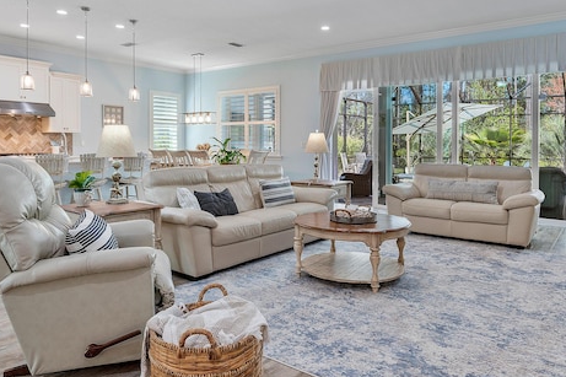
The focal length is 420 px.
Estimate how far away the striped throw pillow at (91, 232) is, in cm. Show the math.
Edge pixels: (64, 241), (117, 242)
Real span: about 30.3 cm
Span in the image = sqrt((117 - 64)^2 + (242 - 241)^2) = 53 px
Depth = focal length * real span / span in the image = 420 * 30.3 / 53 = 240.1 cm
